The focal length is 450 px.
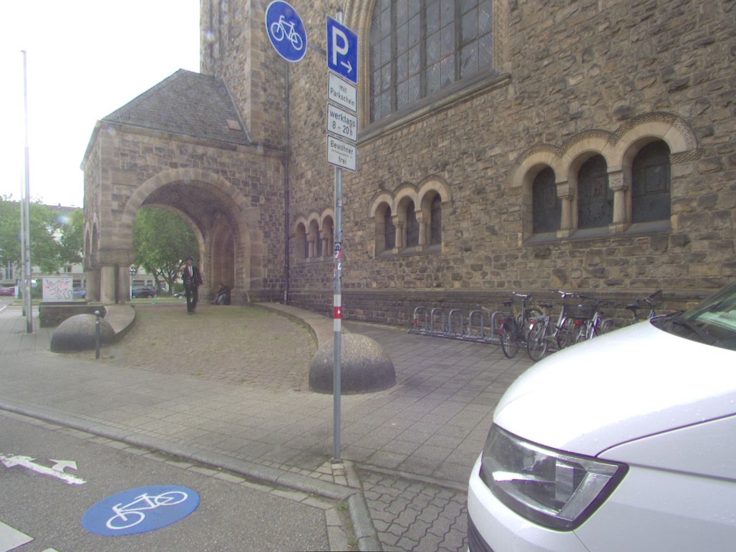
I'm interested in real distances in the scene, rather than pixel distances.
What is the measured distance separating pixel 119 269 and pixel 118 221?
1687 millimetres

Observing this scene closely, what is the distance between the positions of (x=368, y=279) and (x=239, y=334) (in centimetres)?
488

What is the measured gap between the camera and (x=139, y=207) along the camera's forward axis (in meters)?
15.7

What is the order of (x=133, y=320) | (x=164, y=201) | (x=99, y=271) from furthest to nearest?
1. (x=164, y=201)
2. (x=99, y=271)
3. (x=133, y=320)

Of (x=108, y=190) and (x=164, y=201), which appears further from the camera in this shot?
(x=164, y=201)

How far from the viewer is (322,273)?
17002mm

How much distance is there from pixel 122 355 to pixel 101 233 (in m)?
7.95

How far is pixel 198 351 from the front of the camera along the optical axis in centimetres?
934

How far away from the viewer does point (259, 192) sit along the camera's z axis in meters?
18.5

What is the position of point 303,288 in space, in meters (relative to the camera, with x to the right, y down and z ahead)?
(-2.63, 0.48, 18.19)

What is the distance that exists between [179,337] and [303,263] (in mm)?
7866

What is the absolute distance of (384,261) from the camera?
46.3 feet

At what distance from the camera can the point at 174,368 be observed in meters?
7.91

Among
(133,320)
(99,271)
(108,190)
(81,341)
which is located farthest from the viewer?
(99,271)

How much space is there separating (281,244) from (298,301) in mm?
2609

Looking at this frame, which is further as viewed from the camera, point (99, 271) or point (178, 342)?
point (99, 271)

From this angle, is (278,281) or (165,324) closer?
(165,324)

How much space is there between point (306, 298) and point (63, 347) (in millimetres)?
9377

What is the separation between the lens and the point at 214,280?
22170 mm

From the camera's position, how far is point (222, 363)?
827 cm

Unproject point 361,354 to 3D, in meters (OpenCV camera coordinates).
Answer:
(-0.10, 1.04, 6.21)

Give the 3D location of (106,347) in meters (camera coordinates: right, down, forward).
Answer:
(-5.83, 1.54, 9.74)

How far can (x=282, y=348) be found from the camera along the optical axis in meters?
9.52
